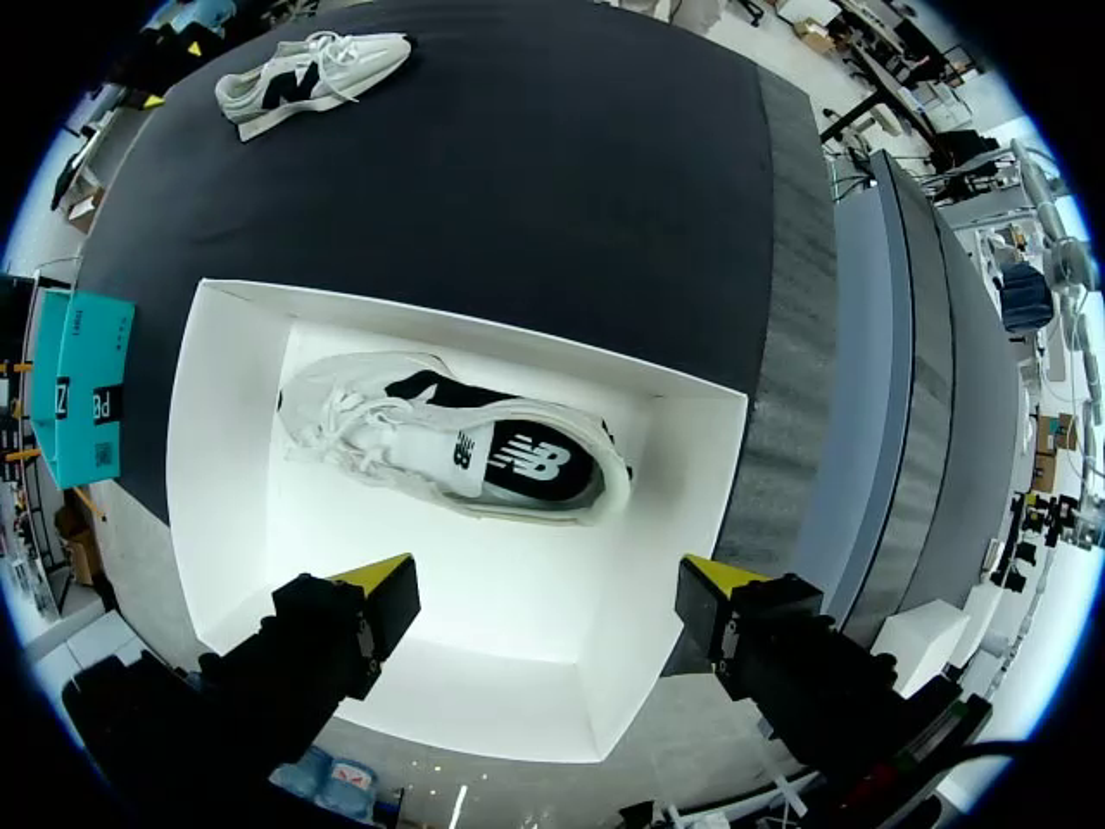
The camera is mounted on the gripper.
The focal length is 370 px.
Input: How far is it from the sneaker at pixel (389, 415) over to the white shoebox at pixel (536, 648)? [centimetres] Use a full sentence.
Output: Between the sneaker at pixel (389, 415) and the white shoebox at pixel (536, 648), the distance is 28.0 centimetres.
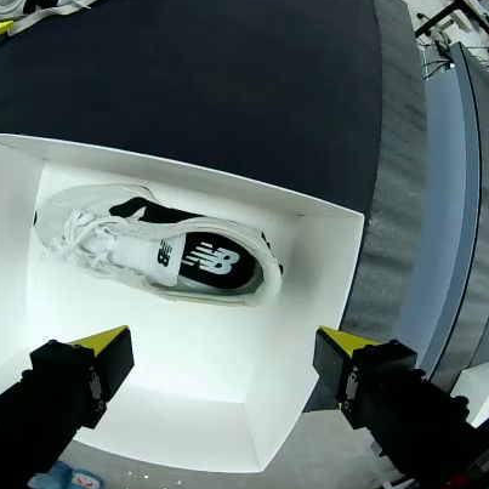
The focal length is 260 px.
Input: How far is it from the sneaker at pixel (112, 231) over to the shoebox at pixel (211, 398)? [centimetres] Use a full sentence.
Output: Between the sneaker at pixel (112, 231) and the shoebox at pixel (211, 398), the distance is 28.7 centimetres.
